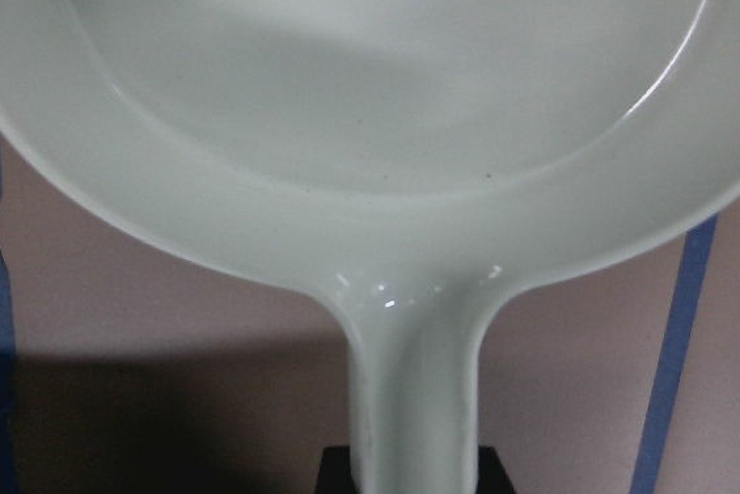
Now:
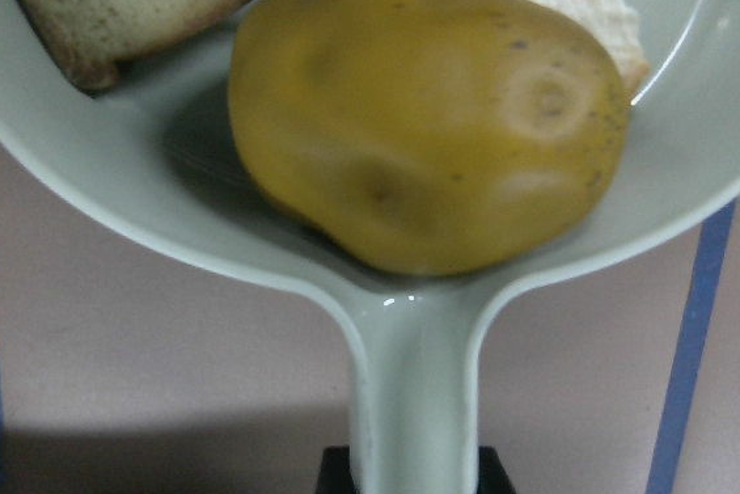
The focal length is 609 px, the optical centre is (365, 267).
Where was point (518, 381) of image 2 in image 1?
[520, 309]
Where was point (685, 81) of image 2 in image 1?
[687, 4]
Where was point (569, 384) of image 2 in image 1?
[569, 312]
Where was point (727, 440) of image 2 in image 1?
[722, 368]
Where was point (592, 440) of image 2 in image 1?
[592, 368]
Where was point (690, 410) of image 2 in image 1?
[687, 338]
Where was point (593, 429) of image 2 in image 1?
[593, 356]
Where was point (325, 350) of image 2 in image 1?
hidden
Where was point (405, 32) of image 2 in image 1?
out of view
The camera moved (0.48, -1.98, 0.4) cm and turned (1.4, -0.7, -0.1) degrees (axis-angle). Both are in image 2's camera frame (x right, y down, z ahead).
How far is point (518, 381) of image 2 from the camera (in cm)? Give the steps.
Match in image 1: (520, 309)
Lens distortion: small
Corrected for the turn = (520, 309) rotated by (-1.4, 0.7, 0.1) degrees = (528, 324)
Disparity in y = 324 - 381 = -57 px
Pixels from centre = 324 - 267 = 57 px
Depth = (focal length * move down - pixels from centre * move ahead) / disparity = (609 * (-1.98) - 57 * 0.4) / (-57) = (-1205.82 - 22.8) / (-57) = -1228.62 / (-57) = 21.6 cm
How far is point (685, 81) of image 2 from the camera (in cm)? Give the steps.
Match in image 1: (687, 4)
Lens distortion: small
Corrected for the turn = (687, 4) rotated by (-1.4, 0.7, 0.1) degrees = (694, 20)
Disparity in y = 20 - 81 = -61 px
Pixels from centre = 20 - 267 = -247 px
Depth = (focal length * move down - pixels from centre * move ahead) / disparity = (609 * (-1.98) - (-247) * 0.4) / (-61) = (-1205.82 - (-98.8)) / (-61) = -1107.02 / (-61) = 18.1 cm
